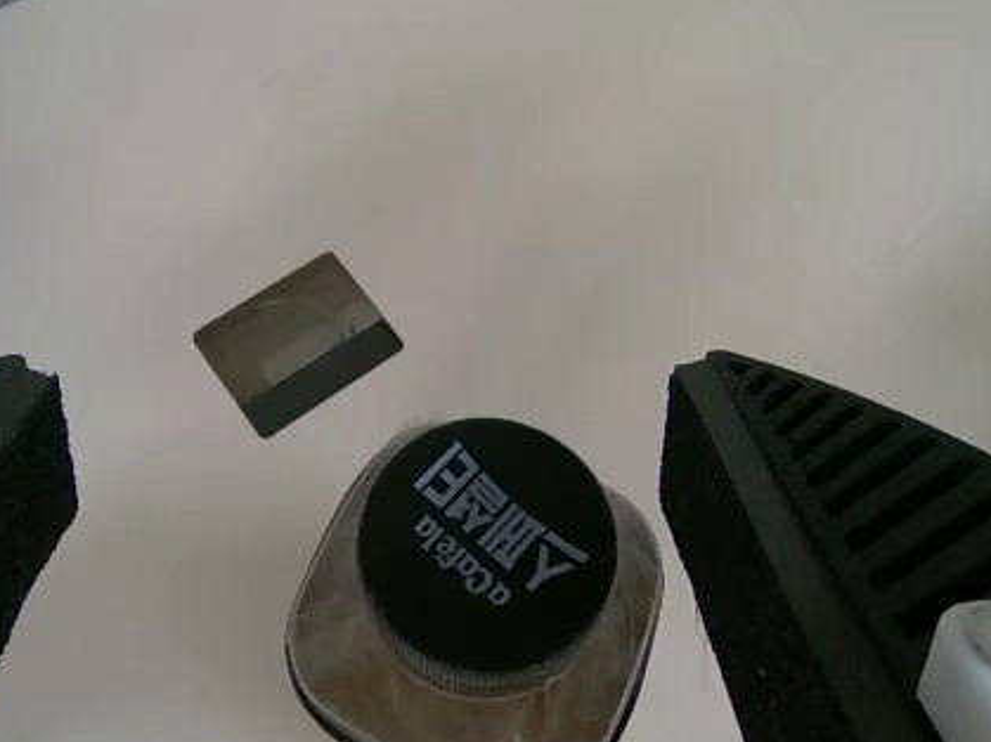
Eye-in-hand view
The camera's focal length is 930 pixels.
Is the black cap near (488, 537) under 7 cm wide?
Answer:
Yes
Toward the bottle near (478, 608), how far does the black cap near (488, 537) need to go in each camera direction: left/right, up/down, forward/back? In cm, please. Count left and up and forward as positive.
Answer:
[+0.2, -0.9, -0.5]
